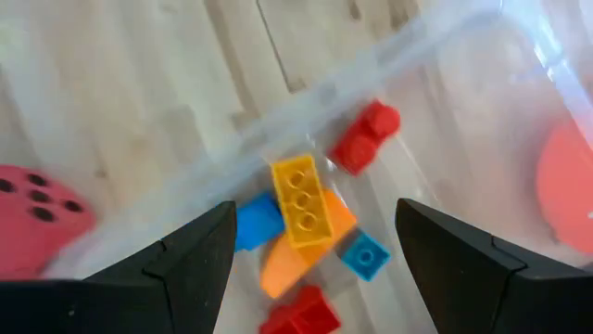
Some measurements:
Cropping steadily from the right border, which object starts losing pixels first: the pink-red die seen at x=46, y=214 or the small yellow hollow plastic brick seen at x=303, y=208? The small yellow hollow plastic brick
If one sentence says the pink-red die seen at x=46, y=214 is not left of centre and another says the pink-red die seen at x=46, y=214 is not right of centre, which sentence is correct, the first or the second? The second
